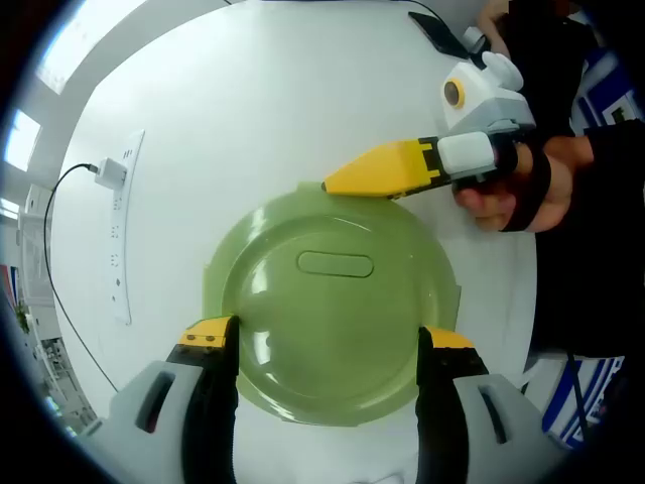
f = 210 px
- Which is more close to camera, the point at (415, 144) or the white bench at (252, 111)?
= point at (415, 144)
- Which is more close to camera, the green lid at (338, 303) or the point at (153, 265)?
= green lid at (338, 303)
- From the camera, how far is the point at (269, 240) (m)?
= 0.120
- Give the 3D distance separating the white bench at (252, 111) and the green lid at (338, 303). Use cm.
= 22.8
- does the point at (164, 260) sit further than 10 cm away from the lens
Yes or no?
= Yes.
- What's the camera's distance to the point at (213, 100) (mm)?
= 214
